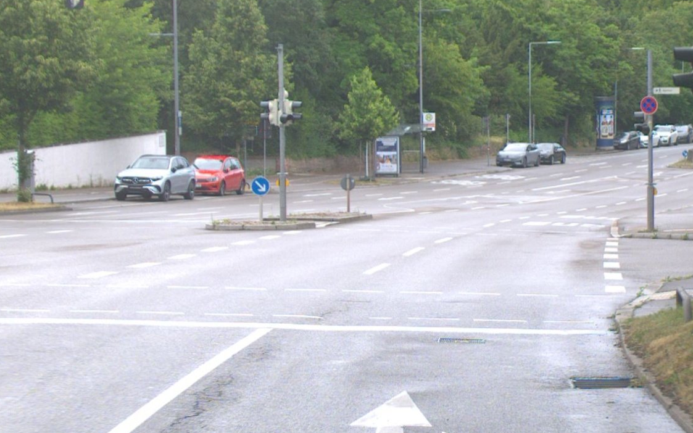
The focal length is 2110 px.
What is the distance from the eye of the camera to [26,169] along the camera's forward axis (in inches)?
3115

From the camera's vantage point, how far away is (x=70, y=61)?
64.8 m

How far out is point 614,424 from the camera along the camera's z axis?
13033 millimetres

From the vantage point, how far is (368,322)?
2132 cm

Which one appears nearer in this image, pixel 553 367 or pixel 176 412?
pixel 176 412

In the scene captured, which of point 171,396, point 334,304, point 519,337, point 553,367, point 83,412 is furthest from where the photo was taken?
point 334,304

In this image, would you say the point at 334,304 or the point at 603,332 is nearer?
the point at 603,332

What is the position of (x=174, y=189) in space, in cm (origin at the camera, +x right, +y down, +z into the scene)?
(-614, -96, 7579)

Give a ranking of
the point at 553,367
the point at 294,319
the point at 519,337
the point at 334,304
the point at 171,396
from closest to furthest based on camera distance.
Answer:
the point at 171,396, the point at 553,367, the point at 519,337, the point at 294,319, the point at 334,304

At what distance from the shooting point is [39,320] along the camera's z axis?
806 inches

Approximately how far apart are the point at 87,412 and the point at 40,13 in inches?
2105

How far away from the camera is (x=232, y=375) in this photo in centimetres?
1545

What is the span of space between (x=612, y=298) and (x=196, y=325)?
7.32m

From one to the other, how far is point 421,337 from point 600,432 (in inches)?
259

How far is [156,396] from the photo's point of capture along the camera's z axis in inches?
559

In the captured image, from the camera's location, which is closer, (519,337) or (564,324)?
(519,337)

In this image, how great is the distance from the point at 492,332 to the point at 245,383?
5.49m

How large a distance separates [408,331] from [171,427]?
7575 millimetres

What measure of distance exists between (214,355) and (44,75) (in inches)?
1921

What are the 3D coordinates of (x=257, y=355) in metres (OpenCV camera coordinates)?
(-0.74, 1.14, 17.37)

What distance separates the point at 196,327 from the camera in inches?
784

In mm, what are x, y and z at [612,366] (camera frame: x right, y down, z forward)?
(2109, 1185, 16747)

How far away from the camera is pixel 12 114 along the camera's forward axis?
65680mm
